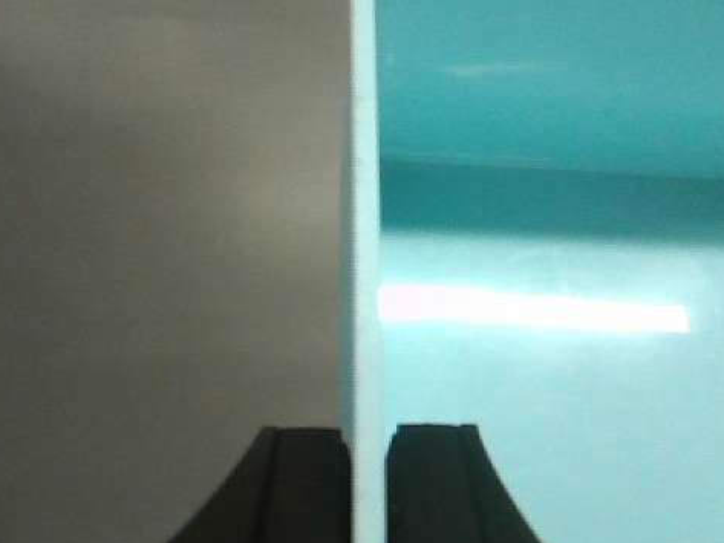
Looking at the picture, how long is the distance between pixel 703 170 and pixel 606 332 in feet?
0.890

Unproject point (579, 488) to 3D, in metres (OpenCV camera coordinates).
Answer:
(0.075, 0.075, 0.264)

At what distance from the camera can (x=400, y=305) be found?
1.139 feet

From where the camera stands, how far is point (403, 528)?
0.282 feet

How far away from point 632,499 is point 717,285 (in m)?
0.219

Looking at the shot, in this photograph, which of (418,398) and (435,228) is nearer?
(418,398)

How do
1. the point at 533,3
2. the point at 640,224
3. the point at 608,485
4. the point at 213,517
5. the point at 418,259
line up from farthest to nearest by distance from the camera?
the point at 640,224 → the point at 418,259 → the point at 608,485 → the point at 533,3 → the point at 213,517

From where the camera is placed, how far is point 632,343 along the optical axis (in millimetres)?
363

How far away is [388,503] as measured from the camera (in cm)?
9.0

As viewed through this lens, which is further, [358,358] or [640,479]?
[640,479]

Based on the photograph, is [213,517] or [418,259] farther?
[418,259]

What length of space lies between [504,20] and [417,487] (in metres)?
0.171

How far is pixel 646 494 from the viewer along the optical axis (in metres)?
0.270

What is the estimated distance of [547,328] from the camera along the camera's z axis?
355 mm

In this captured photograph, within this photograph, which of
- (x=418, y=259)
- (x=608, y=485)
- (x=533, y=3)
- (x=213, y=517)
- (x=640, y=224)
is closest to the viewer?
(x=213, y=517)

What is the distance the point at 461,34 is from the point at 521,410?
14.5 centimetres

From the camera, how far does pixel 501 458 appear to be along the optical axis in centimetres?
27.3

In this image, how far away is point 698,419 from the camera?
1.044 feet

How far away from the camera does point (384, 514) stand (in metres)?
0.088

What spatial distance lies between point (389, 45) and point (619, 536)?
0.581ft

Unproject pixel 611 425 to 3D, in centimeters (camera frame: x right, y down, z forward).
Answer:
(9.8, 6.1, 30.0)

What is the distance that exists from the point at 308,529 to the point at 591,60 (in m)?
0.241

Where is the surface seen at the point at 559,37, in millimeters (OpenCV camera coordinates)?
(65, -77, 249)
